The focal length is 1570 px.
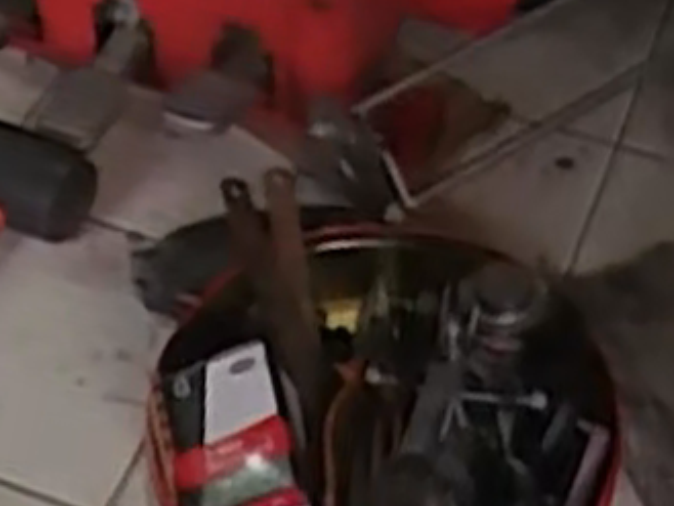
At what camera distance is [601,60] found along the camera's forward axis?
1.10m

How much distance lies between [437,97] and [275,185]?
0.18m

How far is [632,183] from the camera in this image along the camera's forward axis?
42.34 inches

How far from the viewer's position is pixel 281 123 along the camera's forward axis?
1070mm

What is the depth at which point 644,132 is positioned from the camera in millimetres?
1098

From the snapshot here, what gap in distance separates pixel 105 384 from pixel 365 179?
202 millimetres

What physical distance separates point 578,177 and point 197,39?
27.6 centimetres

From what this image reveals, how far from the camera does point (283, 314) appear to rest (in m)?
0.91

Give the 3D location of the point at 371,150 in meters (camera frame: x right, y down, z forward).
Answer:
(0.021, -0.063, 0.957)

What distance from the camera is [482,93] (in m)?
1.11

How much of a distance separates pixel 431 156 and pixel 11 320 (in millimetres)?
296

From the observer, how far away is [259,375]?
82.9cm

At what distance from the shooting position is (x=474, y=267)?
920 mm

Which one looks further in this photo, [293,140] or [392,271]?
[293,140]

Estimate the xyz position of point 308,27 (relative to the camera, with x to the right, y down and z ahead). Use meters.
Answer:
(-0.018, -0.144, 0.997)

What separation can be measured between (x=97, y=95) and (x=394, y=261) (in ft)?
0.82

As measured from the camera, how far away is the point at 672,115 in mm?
1106

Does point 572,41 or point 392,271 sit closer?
point 392,271

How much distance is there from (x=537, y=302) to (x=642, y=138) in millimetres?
220

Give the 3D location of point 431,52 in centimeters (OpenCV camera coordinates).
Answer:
(6.5, -13.9, 107.7)

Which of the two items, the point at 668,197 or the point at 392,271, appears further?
the point at 668,197
